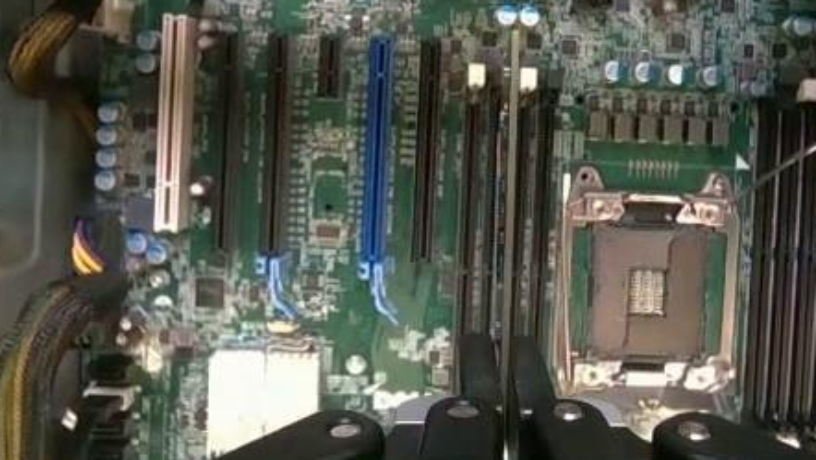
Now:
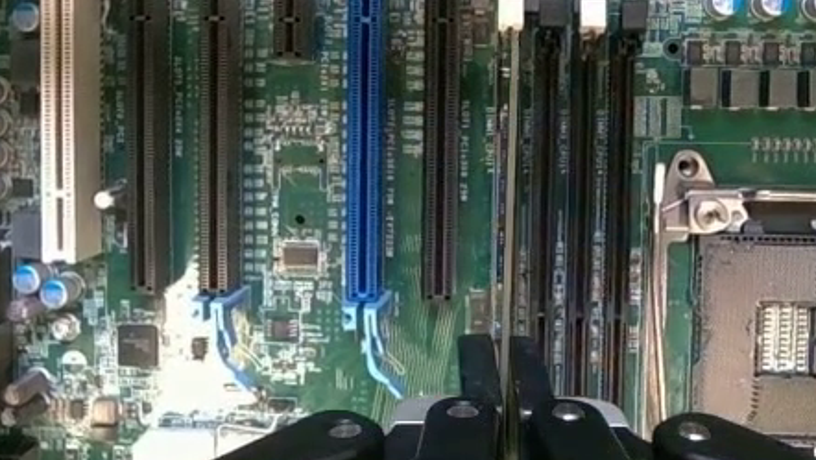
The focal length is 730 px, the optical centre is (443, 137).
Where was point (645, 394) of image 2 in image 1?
[556, 329]
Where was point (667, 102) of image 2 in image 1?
[574, 135]
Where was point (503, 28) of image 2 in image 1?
[470, 84]
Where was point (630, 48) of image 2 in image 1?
[552, 100]
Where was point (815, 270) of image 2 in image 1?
[666, 247]
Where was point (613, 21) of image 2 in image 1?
[541, 81]
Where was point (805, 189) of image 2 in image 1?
[662, 194]
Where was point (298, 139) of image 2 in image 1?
[329, 152]
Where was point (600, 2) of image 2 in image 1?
[533, 70]
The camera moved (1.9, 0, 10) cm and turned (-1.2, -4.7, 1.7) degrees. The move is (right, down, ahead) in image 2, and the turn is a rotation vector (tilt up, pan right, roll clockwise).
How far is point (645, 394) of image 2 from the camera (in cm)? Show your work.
In image 1: (556, 329)
Lens distortion: small
Corrected for the turn = (556, 329) rotated by (1.2, 4.7, -1.7) degrees = (623, 311)
Disparity in y = 311 - 394 = -83 px
Pixels from centre = 311 - 137 = 174 px
Depth = (focal length × move down - pixels from centre × move ahead) / disparity = (730 × 0 - 174 × 10) / (-83) = (0 - 1740) / (-83) = -1740 / (-83) = 21.0 cm
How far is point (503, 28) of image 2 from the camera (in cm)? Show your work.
In image 1: (470, 84)
Lens distortion: small
Corrected for the turn = (470, 84) rotated by (1.2, 4.7, -1.7) degrees = (529, 67)
Disparity in y = 67 - 28 = 39 px
Pixels from centre = 67 - 137 = -70 px
Depth = (focal length × move down - pixels from centre × move ahead) / disparity = (730 × 0 - (-70) × 10) / 39 = (0 - (-700)) / 39 = 700 / 39 = 17.9 cm
